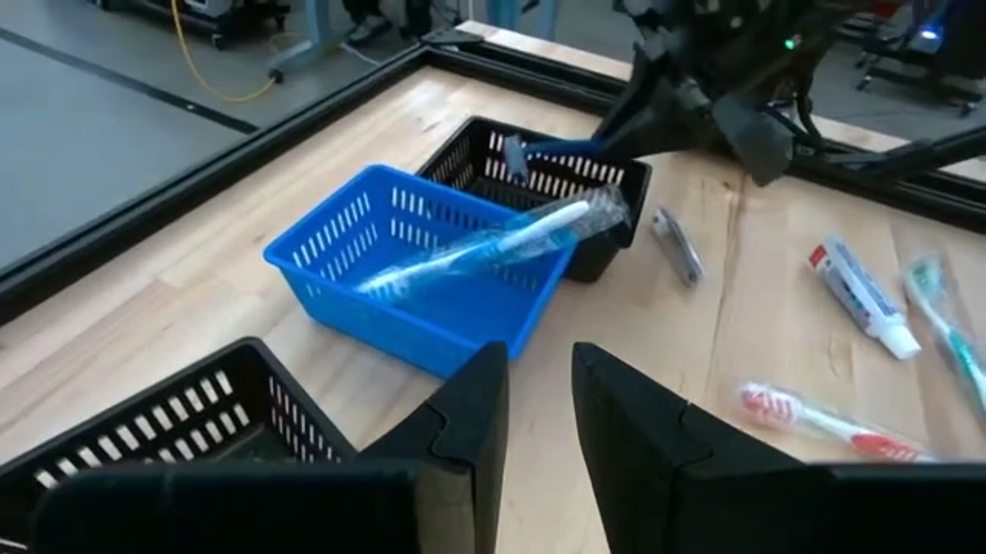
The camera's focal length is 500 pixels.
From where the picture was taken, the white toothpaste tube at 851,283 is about 36.8 centimetres away.
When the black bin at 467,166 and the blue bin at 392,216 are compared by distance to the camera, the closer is the blue bin.
